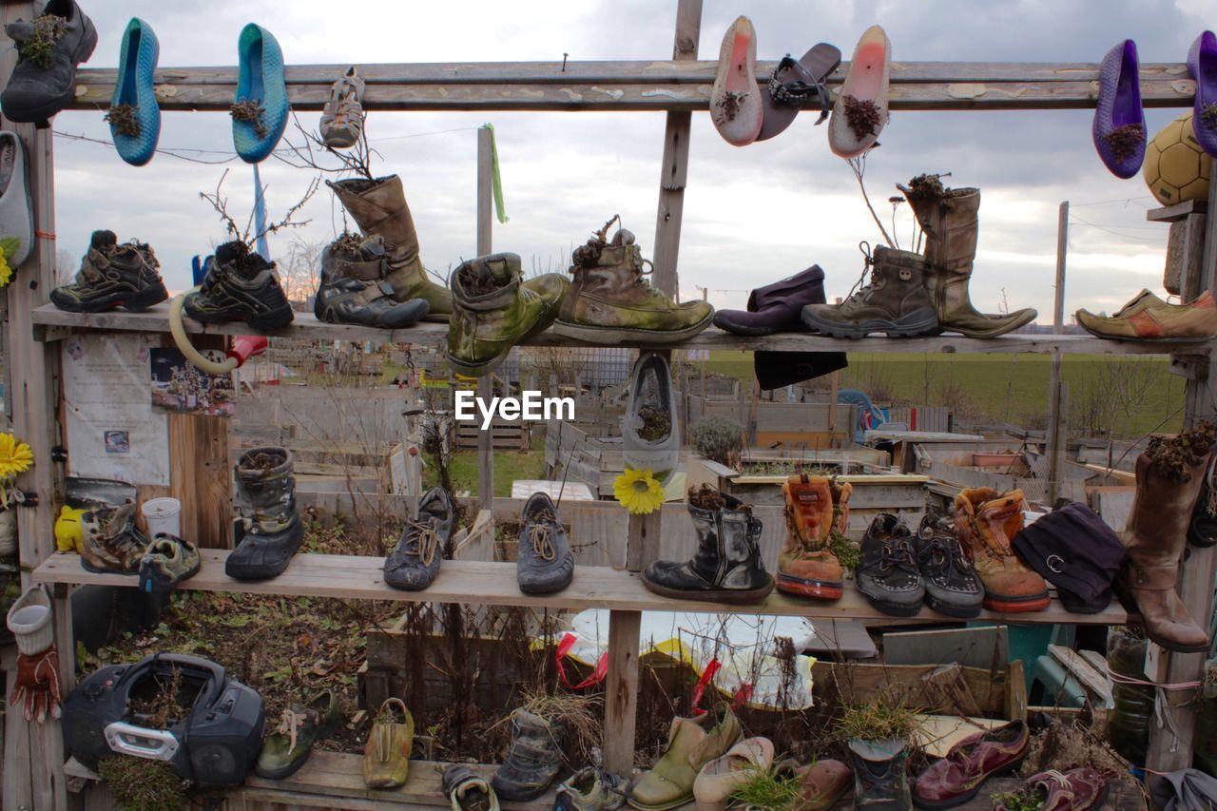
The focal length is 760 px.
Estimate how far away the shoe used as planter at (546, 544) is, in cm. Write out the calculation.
Edge pixels: (540, 492), (540, 596)
Real span ≈ 34.5 cm
Span in pixels = 596 - 492 = 104 px
Distance = focal length × real span / span in pixels = 760 × 34.5 / 104 = 252.1 cm
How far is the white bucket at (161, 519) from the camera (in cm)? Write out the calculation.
Edge pixels: (140, 508), (181, 508)
Real span ≈ 14.4 cm
Span in pixels = 181 - 140 = 41 px
Distance = focal length × real span / span in pixels = 760 × 14.4 / 41 = 266.9 cm
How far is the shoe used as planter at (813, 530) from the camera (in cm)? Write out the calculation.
Edge pixels: (818, 476), (807, 598)
Real span ≈ 38.9 cm
Span in pixels = √((818 - 807)² + (598 - 476)²) = 122 px
Distance = focal length × real span / span in pixels = 760 × 38.9 / 122 = 242.3 cm
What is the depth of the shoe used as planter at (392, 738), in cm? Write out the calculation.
Edge pixels: (396, 697), (382, 789)
Real span ≈ 32.6 cm
Span in pixels = √((396 - 382)² + (789 - 697)²) = 93 px
Distance = focal length × real span / span in pixels = 760 × 32.6 / 93 = 266.4 cm
